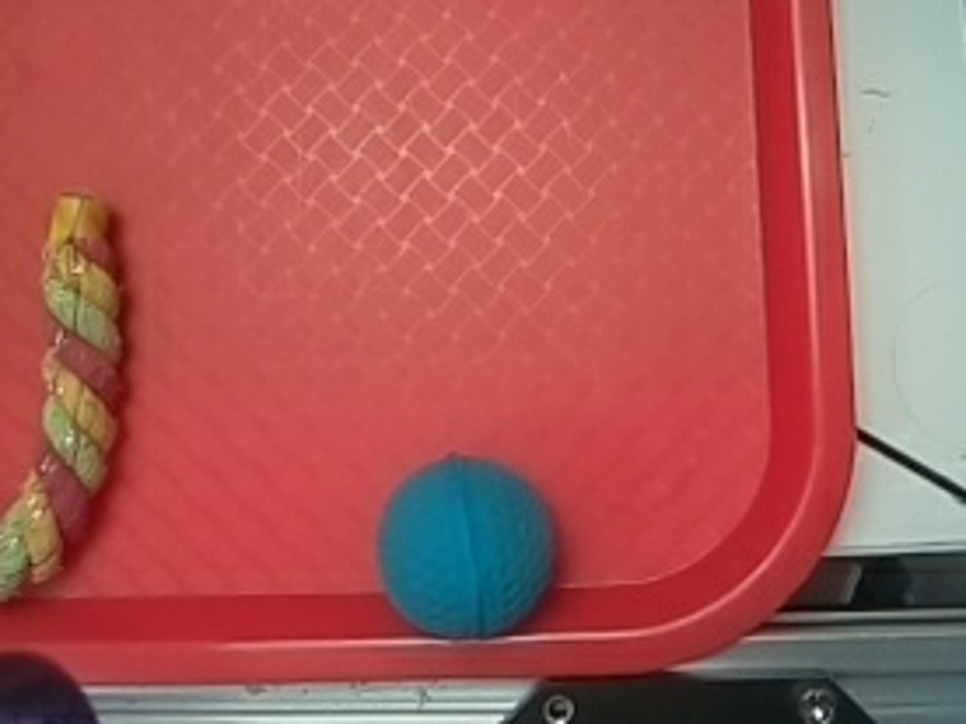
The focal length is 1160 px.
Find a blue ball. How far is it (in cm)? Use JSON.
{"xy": [470, 547], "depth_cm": 26.5}
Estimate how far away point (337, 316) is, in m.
0.295
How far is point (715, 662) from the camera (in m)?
0.291
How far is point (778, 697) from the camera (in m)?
0.273
